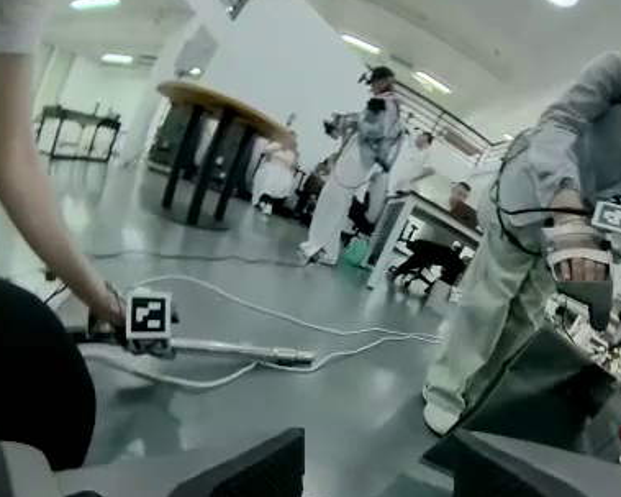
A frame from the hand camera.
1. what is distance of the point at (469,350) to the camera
roughly 56.4 cm
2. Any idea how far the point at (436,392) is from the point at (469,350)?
roughly 16.4 cm
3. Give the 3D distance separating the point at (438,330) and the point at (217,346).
roughly 139.9 cm
